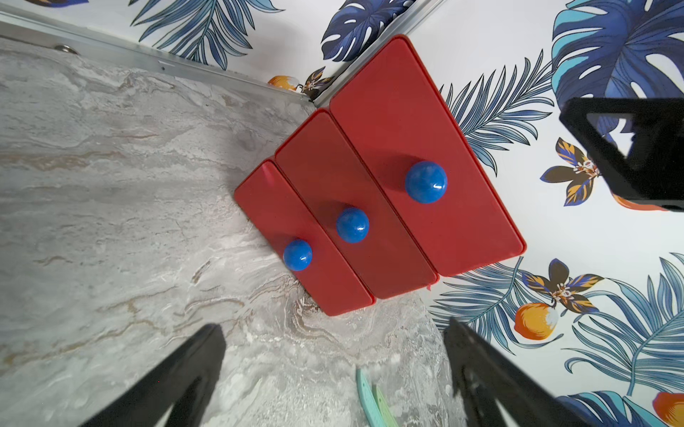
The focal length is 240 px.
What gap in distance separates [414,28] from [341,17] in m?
0.181

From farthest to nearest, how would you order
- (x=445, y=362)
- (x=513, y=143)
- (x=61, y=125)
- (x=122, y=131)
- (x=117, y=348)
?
(x=445, y=362), (x=513, y=143), (x=122, y=131), (x=61, y=125), (x=117, y=348)

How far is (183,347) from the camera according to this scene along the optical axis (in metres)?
0.078

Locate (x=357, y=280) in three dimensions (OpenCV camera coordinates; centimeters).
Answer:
(2.1, 7.8, 25.5)

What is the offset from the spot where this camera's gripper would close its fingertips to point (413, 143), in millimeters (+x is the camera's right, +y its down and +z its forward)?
(59, -93, 90)

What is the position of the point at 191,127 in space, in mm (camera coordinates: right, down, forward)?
(-163, -78, 268)

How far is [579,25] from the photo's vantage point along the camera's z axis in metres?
0.402

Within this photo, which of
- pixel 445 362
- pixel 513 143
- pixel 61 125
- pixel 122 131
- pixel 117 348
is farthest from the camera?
pixel 445 362

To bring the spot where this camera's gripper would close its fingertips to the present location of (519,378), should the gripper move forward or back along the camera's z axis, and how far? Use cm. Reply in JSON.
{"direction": "back", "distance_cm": 3.1}

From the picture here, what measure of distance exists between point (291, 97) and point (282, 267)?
353 millimetres

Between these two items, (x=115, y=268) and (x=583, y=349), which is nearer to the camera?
(x=115, y=268)

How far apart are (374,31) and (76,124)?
523 mm

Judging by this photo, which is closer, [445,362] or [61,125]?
[61,125]

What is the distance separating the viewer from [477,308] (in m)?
0.548

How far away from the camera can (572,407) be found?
0.498 metres

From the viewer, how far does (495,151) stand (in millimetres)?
485

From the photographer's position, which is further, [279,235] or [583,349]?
[583,349]

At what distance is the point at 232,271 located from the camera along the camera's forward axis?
231 millimetres

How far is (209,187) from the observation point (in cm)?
25.2

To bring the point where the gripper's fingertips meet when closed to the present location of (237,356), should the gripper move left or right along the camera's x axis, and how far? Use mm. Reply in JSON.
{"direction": "left", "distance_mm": 84}

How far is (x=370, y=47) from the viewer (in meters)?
0.536

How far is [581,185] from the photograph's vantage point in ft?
1.421

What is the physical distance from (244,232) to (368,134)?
16.6 cm

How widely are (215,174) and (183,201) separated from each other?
0.051 m

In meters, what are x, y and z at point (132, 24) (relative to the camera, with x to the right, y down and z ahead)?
(-0.220, -0.180, 0.257)

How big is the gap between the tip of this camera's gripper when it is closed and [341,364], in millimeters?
231

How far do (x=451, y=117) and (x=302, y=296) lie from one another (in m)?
0.233
